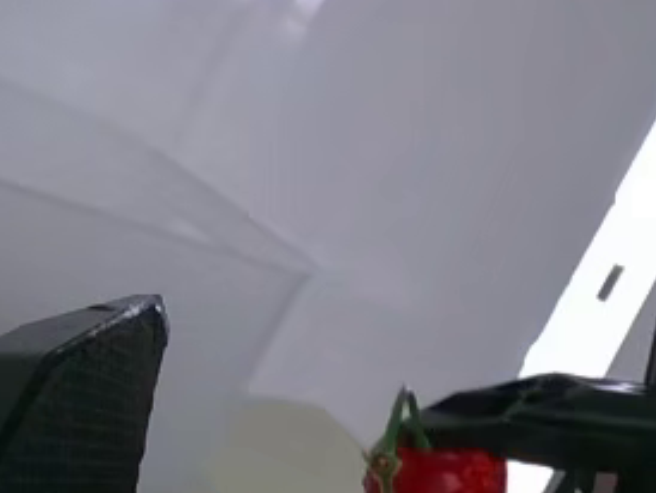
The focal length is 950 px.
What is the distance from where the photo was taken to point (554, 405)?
0.208m

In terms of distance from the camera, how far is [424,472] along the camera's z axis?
185mm

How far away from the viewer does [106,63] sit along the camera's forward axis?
2.834 feet

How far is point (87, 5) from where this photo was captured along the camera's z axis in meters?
0.837

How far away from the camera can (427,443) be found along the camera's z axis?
0.191 metres

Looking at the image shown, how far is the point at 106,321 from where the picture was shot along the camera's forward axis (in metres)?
0.087

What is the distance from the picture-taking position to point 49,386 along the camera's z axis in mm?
73

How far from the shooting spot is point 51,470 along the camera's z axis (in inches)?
2.88

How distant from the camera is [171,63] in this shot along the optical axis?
905 millimetres

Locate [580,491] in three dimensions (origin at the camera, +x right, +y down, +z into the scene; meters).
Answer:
(0.060, 0.058, 0.218)
